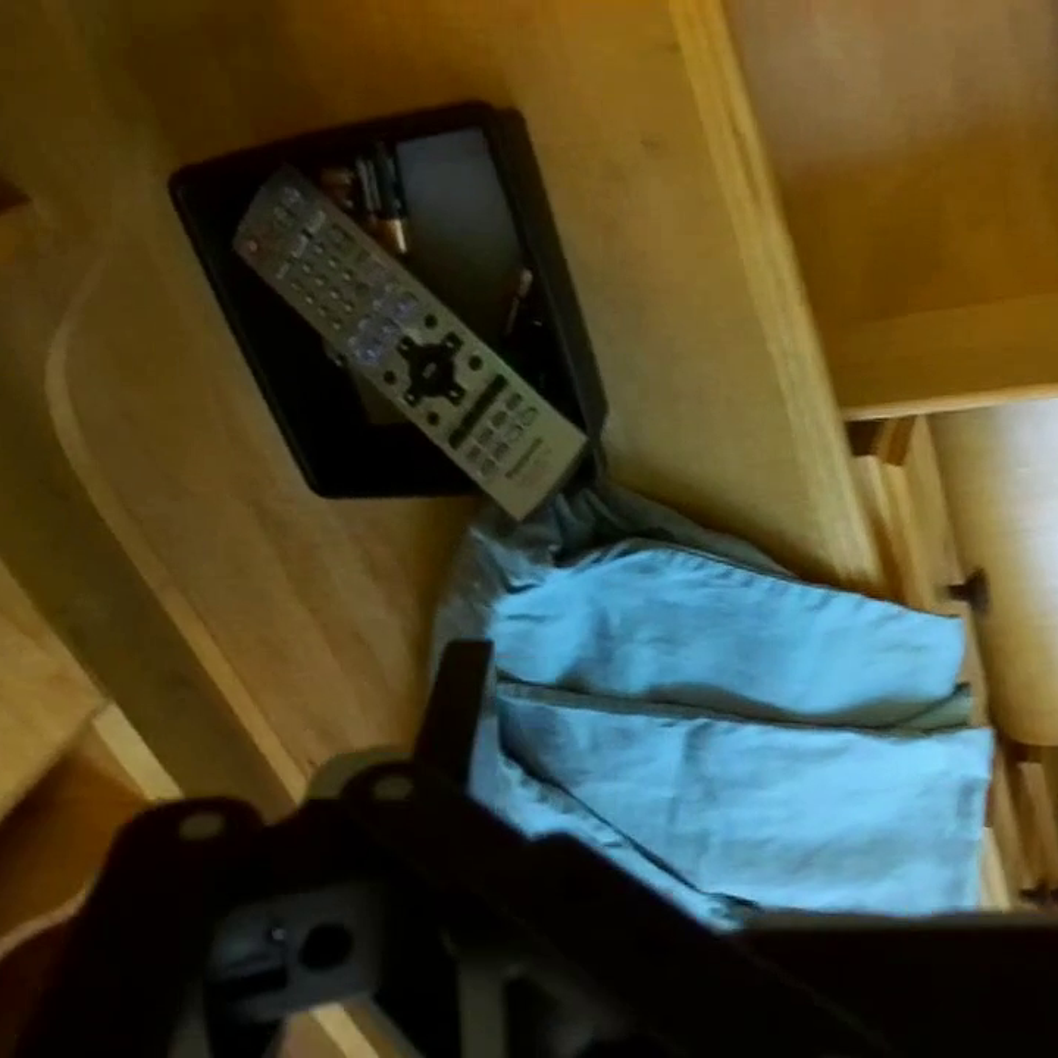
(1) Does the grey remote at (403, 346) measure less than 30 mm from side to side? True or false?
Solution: false
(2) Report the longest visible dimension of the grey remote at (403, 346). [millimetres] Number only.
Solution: 190
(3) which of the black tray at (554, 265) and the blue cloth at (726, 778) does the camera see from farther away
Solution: blue cloth
